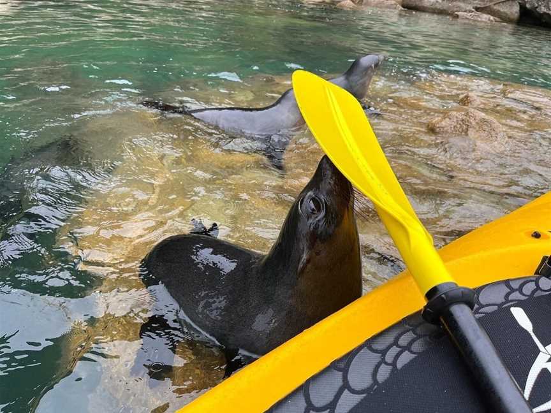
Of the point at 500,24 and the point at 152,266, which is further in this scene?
the point at 500,24

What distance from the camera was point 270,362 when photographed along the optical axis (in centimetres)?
133

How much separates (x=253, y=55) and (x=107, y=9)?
4.96m

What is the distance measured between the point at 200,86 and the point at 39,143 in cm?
305

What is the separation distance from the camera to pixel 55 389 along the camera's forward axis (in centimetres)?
203

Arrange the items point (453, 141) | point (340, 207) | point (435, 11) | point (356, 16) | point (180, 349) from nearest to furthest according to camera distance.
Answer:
point (340, 207), point (180, 349), point (453, 141), point (356, 16), point (435, 11)

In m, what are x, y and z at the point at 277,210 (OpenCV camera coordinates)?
(0.02, 0.03, 3.54)

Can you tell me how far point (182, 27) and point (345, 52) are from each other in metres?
3.89

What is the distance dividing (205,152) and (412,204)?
215 cm

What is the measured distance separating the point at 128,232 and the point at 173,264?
0.82 metres

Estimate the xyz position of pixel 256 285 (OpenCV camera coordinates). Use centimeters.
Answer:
(-10, 39, 223)

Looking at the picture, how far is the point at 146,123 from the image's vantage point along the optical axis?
17.0 ft

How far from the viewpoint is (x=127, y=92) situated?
629 centimetres

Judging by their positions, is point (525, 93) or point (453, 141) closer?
point (453, 141)

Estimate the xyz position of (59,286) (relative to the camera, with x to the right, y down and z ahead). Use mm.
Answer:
(-1270, 471, 2660)

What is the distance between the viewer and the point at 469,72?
30.1 ft

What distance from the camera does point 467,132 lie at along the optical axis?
505 centimetres

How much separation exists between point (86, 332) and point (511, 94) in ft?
24.7

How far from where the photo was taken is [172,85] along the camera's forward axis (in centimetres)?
696

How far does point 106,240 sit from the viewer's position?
3.10m

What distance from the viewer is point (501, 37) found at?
46.8 feet

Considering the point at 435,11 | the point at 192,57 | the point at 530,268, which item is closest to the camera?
the point at 530,268

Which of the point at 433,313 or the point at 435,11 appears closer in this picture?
the point at 433,313
